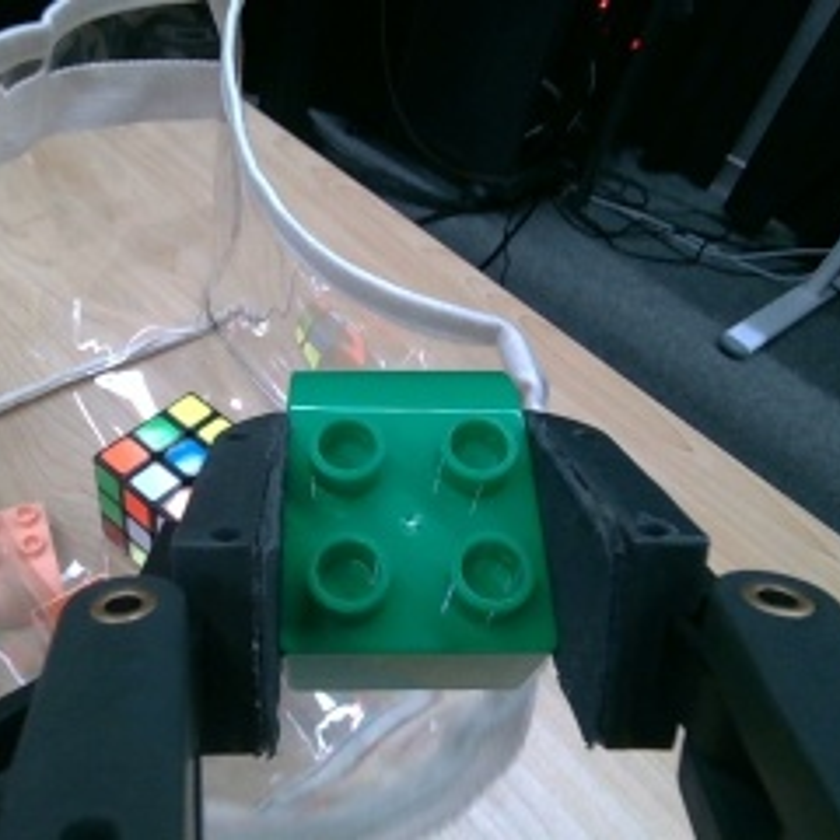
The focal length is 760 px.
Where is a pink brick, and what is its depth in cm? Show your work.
Position in the image: (19, 561)
Edge pixels: (0, 509), (31, 628)
Size in the image = √((31 − 0)² + (628 − 509)²) = 123 px
True size ≈ 5.3 cm
Depth = focal length × true size ÷ size in the image = 760 × 5.3 ÷ 123 = 32.7 cm
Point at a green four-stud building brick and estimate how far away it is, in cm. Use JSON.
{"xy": [418, 512], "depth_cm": 9.4}
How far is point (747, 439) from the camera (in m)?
1.436
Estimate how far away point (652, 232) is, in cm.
188.0
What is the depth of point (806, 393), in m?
1.558
